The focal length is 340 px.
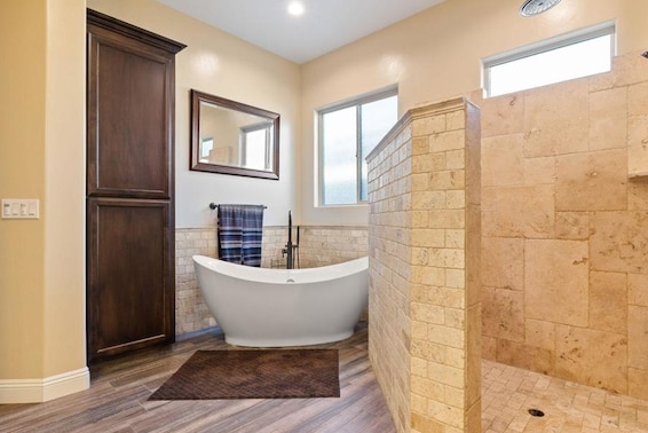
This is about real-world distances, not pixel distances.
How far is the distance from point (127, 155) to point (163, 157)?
26 centimetres

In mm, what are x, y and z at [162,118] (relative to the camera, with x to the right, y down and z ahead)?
(-1335, -810, 2905)

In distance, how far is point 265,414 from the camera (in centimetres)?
192

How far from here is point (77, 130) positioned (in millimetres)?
2269

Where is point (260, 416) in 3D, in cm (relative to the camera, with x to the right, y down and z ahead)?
(-35, 110, 189)

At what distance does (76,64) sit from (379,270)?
2.35 m

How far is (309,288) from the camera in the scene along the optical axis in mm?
2782

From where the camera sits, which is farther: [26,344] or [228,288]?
[228,288]

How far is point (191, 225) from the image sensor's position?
333 cm

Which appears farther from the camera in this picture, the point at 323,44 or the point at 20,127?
the point at 323,44

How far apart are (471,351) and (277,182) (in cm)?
312

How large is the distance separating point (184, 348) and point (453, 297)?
7.92 ft

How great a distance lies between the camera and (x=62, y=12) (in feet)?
7.21

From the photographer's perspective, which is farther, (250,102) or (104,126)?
(250,102)

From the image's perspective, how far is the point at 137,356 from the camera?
8.94ft

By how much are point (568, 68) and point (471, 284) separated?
7.28ft

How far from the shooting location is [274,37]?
370 centimetres

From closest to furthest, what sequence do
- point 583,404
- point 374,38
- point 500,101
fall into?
point 583,404, point 500,101, point 374,38

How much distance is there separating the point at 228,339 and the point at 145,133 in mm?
1843

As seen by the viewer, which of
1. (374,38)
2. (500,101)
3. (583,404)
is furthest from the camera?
(374,38)

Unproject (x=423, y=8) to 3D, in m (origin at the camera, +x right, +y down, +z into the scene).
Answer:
(0.93, -1.94, 3.18)

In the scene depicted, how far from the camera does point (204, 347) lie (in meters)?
2.92

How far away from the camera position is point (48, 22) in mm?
2147
